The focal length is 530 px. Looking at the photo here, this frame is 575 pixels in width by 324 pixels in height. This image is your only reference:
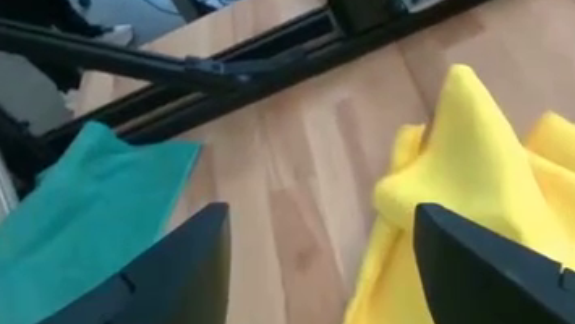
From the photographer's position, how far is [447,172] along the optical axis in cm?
34.1

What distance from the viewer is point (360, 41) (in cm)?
47.5

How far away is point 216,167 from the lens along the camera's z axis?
1.555ft

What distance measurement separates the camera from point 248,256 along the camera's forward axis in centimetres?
40.1

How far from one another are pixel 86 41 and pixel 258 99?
16.2 centimetres

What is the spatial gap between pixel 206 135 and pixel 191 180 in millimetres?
52

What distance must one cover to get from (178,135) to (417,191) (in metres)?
0.265

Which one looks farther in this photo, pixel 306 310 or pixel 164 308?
pixel 306 310

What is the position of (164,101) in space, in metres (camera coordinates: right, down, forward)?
(-0.127, -0.063, 0.542)

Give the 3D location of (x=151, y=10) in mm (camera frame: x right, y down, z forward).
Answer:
(-671, -748, 2558)

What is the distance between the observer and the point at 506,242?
0.289 feet

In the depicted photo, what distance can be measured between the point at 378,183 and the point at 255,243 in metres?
0.108

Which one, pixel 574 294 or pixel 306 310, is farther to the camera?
pixel 306 310

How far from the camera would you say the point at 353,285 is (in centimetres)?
35.2

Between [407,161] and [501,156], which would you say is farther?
[407,161]

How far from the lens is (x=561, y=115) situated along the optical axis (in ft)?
1.195

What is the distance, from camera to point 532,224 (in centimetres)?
27.1
